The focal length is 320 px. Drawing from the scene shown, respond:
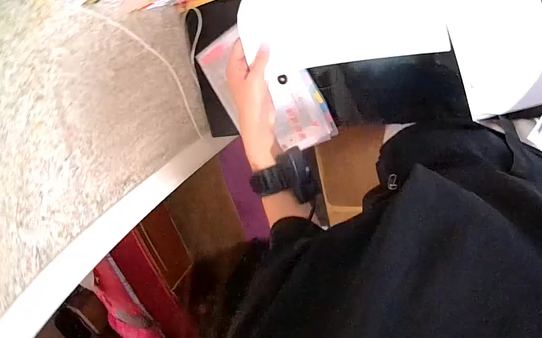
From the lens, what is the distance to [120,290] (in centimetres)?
249.0

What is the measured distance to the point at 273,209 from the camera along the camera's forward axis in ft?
1.405

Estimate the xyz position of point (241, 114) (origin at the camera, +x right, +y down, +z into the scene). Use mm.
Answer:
(-41, -71, 421)

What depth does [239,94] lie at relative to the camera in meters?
0.416

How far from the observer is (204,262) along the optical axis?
1951mm

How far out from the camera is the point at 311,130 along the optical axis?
0.684 m

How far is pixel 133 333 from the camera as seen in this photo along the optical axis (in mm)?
2655

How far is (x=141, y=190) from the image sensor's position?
643mm

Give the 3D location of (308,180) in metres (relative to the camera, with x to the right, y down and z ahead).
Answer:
(0.047, 0.014, 0.396)

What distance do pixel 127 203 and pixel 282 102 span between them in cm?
40.1

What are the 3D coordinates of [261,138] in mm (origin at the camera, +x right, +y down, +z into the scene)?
(-13, -40, 417)

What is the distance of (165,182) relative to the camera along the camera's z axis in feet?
2.336

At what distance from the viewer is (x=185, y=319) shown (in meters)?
2.211
